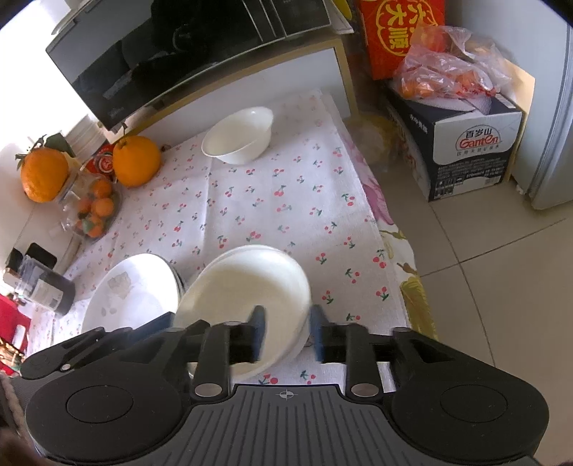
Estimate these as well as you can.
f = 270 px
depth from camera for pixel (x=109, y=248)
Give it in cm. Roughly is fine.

Looks like 39cm.

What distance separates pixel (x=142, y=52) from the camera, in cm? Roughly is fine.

About 30cm from the camera.

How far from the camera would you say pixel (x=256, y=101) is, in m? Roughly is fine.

0.45m.

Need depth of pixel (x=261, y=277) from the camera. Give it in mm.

I'd say 186mm.

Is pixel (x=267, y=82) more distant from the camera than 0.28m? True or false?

True

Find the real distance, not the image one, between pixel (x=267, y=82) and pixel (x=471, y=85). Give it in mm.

~399mm

